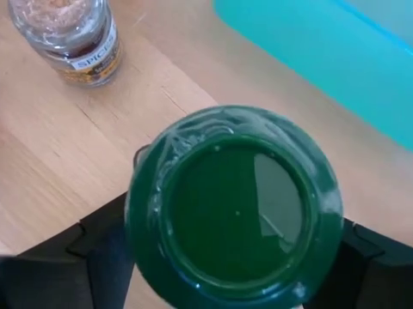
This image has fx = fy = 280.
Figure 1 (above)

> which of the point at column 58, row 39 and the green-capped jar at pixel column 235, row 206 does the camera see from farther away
I'd go with the point at column 58, row 39.
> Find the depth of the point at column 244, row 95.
6.7 inches from the camera.
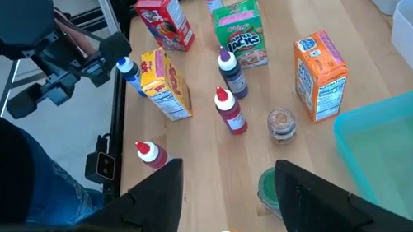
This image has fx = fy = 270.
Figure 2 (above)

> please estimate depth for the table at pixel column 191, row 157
About 18.3 inches.
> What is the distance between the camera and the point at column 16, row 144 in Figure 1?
The camera is 5.9 inches from the point at column 16, row 144 in Figure 1.
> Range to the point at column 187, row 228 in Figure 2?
Maybe 16.1 inches.
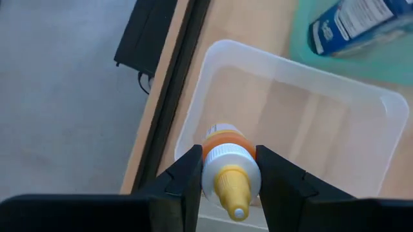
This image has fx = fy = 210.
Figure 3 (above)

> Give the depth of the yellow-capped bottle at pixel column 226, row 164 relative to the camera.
The depth is 3.5 inches.
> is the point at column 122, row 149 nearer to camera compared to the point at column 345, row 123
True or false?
false
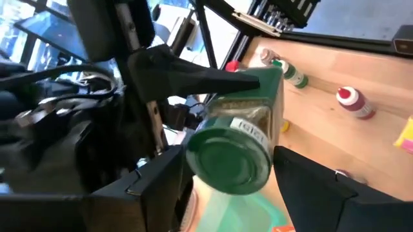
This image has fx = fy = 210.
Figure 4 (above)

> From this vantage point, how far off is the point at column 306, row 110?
Approximately 18.9 inches.
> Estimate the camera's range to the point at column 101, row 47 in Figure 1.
4.9 inches from the camera.
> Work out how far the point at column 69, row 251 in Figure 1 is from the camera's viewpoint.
Depth: 2.3 inches.
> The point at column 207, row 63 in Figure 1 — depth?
Close to 6.7 inches.
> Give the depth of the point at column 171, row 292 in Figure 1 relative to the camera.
Approximately 2.5 inches.
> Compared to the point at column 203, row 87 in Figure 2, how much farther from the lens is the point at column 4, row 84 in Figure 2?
Close to 69.0 inches.
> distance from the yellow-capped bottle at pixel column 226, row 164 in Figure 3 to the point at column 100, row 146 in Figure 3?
~47.1 inches
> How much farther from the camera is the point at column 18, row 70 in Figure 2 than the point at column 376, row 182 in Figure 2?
The gap is 77.0 inches.
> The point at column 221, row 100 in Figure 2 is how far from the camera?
Looks like 15.0 inches.
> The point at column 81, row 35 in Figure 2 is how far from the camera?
Estimated at 13.9 inches.
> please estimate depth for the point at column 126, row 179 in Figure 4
The point at column 126, row 179 in Figure 4 sits about 2.7 inches away.
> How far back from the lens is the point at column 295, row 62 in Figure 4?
I'd estimate 21.2 inches.
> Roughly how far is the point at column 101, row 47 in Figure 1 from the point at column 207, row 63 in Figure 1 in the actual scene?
approx 2.6 inches
